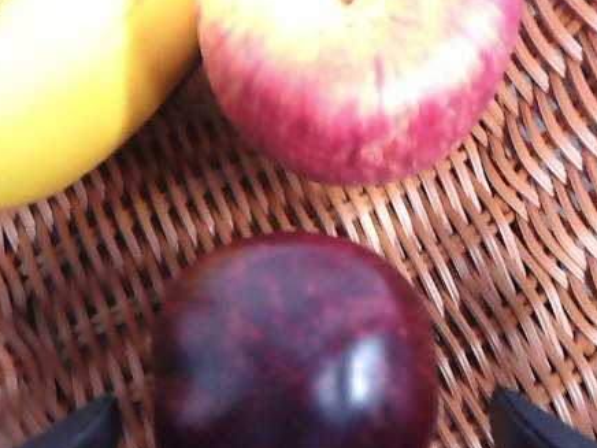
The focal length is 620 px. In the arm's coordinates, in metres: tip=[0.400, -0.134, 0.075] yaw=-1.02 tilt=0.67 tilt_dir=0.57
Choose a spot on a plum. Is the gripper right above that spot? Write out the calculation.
Plum: at (293, 381)
Where the gripper would land: (312, 407)
Gap right in the picture ≈ -0.003 m
Gap up in the picture ≈ 0.002 m
Picture right, in the arm's axes = (cos(yaw), sin(yaw)) = (cos(-1.02), sin(-1.02)) = (0.523, -0.852)
Picture up, in the arm's axes = (-sin(yaw), cos(yaw)) = (0.852, 0.523)
Move = gap right × picture right + gap up × picture up = -0.003 × (0.523, -0.852) + 0.002 × (0.852, 0.523) = (0.000, 0.004) m
Goal = tip + move = (0.400, -0.134) + (0.000, 0.004) = (0.400, -0.130) m
Distance to move = √(0.000² + 0.004²) = 0.004 m
Lined up (within 0.02 m)? 0.004 < 0.02, so yes
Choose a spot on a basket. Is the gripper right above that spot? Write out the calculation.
Basket: at (570, 259)
Where the gripper would land: (312, 407)
Gap right in the picture ≈ 0.066 m
Gap up in the picture ≈ 0.039 m
Picture right, in the arm's axes = (cos(yaw), sin(yaw)) = (cos(-1.02), sin(-1.02)) = (0.523, -0.852)
Picture up, in the arm's axes = (-sin(yaw), cos(yaw)) = (0.852, 0.523)
Move = gap right × picture right + gap up × picture up = 0.066 × (0.523, -0.852) + 0.039 × (0.852, 0.523) = (0.068, -0.036) m
Goal = tip + move = (0.400, -0.134) + (0.068, -0.036) = (0.468, -0.170) m
Distance to move = √(0.068² + (-0.036)²) = 0.077 m
Lined up (within 0.02 m)? 0.077 ≥ 0.02, so no
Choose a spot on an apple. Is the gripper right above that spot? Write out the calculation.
Apple: at (358, 47)
Where the gripper would land: (312, 407)
Gap right in the picture ≈ 0.009 m
Gap up in the picture ≈ 0.063 m
Picture right, in the arm's axes = (cos(yaw), sin(yaw)) = (cos(-1.02), sin(-1.02)) = (0.523, -0.852)
Picture up, in the arm's axes = (-sin(yaw), cos(yaw)) = (0.852, 0.523)
Move = gap right × picture right + gap up × picture up = 0.009 × (0.523, -0.852) + 0.063 × (0.852, 0.523) = (0.058, 0.025) m
Goal = tip + move = (0.400, -0.134) + (0.058, 0.025) = (0.458, -0.109) m
Distance to move = √(0.058² + 0.025²) = 0.063 m
Lined up (within 0.02 m)? 0.063 ≥ 0.02, so no
